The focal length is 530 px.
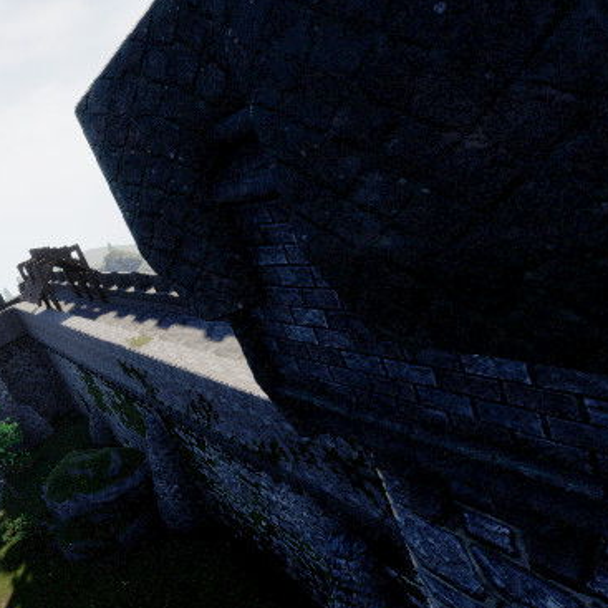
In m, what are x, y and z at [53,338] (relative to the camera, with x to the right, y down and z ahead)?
(-16.43, 2.27, 32.71)

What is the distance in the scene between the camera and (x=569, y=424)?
2573mm

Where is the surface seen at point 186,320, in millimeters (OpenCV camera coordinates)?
(-5562, 765, 24070)

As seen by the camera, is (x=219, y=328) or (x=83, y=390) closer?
(x=219, y=328)

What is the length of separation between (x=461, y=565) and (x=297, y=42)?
455cm

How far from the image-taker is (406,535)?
540 centimetres

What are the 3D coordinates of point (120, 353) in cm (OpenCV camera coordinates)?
(-775, 207, 2129)

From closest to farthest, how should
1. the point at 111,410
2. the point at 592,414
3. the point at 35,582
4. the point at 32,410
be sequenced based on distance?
the point at 592,414
the point at 35,582
the point at 111,410
the point at 32,410

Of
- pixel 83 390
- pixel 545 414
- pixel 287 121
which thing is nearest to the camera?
pixel 287 121

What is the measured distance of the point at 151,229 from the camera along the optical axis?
12.3 feet

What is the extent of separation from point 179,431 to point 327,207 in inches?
853

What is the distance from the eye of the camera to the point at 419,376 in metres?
3.14

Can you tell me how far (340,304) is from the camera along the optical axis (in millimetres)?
3331

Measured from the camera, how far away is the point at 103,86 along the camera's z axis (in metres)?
3.39

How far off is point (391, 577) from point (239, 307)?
12209 mm

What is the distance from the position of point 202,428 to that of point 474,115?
676 inches

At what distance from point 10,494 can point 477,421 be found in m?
39.3

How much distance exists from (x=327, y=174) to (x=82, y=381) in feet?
124

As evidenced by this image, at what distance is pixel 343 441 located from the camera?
430 inches

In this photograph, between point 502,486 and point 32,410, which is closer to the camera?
point 502,486

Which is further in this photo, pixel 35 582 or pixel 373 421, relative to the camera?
pixel 35 582

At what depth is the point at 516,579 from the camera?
4343 millimetres

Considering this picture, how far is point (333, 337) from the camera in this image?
356 centimetres
